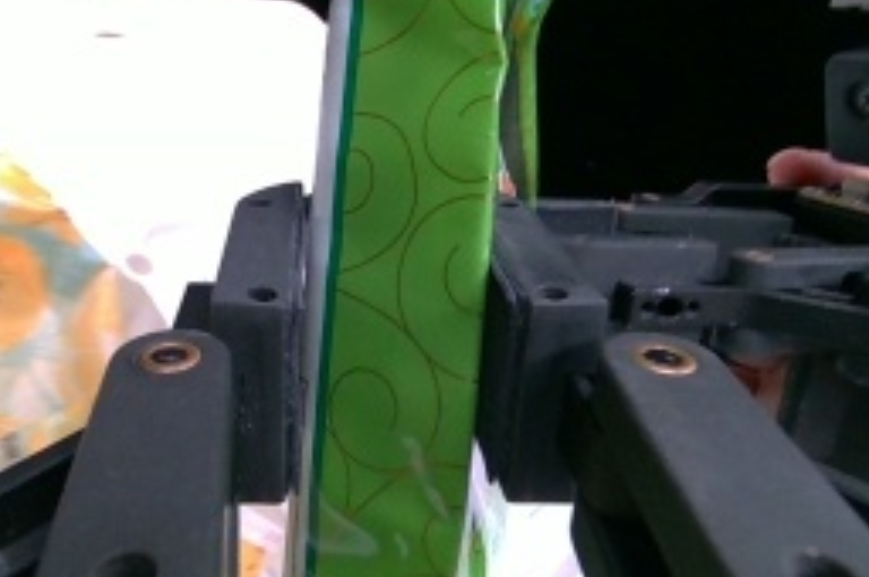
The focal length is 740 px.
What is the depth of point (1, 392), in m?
0.207
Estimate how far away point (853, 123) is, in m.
0.196
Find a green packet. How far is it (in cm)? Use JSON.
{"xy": [436, 8], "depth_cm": 8.8}
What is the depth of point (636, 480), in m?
0.065
